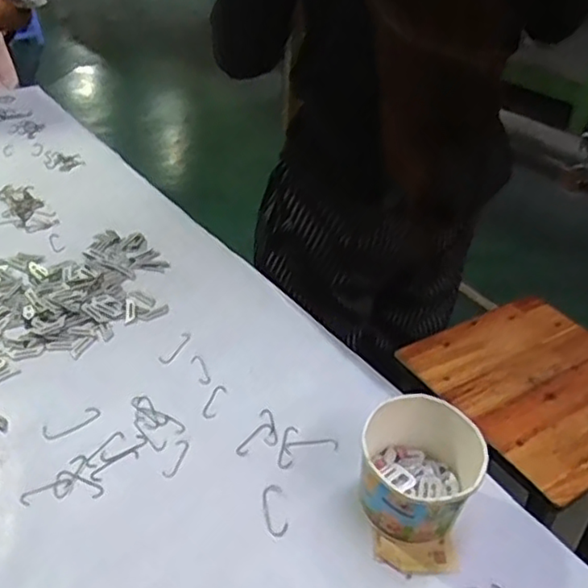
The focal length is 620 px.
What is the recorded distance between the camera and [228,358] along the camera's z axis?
2.036 ft

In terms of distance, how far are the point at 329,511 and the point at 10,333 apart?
36.7 cm

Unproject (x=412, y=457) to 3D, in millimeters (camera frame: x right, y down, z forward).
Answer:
(98, 135, 517)

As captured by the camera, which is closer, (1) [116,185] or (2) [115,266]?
(2) [115,266]

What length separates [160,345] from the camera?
2.081 ft

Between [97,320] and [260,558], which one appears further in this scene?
[97,320]

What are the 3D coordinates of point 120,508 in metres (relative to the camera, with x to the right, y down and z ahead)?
(-0.136, 0.168, 0.484)

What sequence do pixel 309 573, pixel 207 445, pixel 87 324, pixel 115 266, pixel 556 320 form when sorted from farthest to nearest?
pixel 556 320 → pixel 115 266 → pixel 87 324 → pixel 207 445 → pixel 309 573

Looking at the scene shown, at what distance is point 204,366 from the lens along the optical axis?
24.05 inches

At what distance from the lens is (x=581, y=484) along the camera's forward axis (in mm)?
736

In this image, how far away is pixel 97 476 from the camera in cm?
50.6

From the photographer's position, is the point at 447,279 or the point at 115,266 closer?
the point at 115,266

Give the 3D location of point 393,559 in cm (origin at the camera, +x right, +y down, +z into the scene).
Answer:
(7.4, 19.7, 46.3)

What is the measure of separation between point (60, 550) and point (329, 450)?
22.6 cm

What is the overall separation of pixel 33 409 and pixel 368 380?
0.310 metres

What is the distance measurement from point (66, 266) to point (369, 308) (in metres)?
0.485

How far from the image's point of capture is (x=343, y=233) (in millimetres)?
873

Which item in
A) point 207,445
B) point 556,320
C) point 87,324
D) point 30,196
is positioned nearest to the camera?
point 207,445

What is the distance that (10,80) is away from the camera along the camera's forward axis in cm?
128.3

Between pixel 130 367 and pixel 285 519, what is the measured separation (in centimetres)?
22.3

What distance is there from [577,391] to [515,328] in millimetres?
138

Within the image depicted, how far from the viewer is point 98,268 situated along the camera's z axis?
28.40 inches

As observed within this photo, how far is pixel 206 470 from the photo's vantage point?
516 mm
